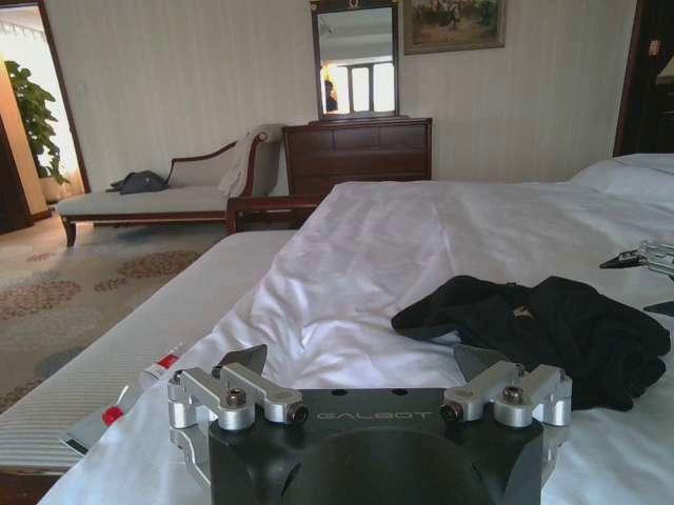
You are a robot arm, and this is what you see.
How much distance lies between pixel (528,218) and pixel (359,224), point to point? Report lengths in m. 0.47
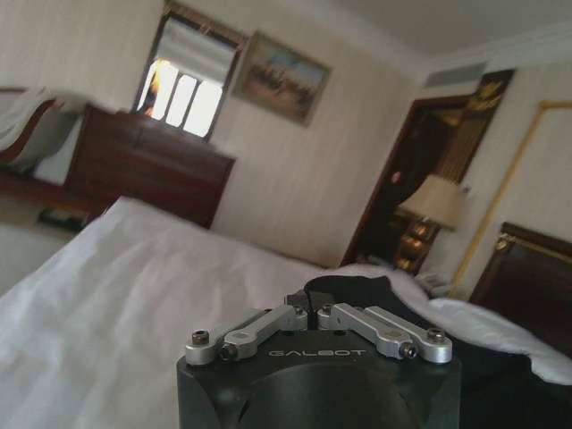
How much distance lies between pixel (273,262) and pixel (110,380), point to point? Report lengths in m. 0.95
